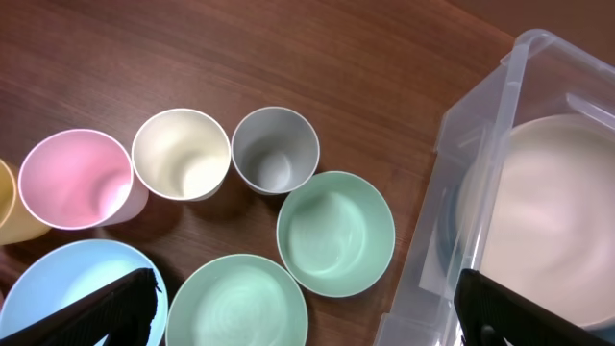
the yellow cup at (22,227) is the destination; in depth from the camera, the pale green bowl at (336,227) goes closer
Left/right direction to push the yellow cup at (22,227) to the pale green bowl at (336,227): right.
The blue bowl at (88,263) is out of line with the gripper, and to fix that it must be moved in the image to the right.
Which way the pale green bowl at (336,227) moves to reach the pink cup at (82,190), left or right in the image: left.
